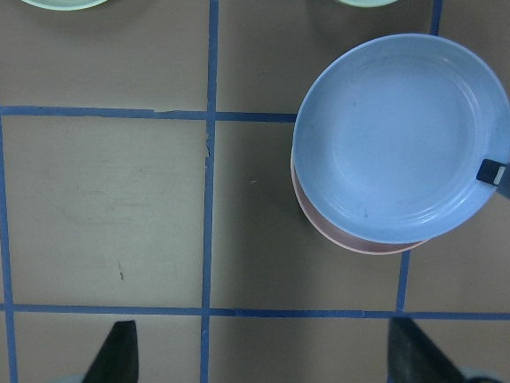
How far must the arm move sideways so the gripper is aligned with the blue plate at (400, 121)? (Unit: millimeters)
Right by 162 millimetres
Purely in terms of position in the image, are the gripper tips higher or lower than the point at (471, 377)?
Higher
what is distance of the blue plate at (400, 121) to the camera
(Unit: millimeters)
416 millimetres
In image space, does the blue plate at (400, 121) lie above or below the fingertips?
Above
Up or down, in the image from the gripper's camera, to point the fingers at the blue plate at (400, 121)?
Up
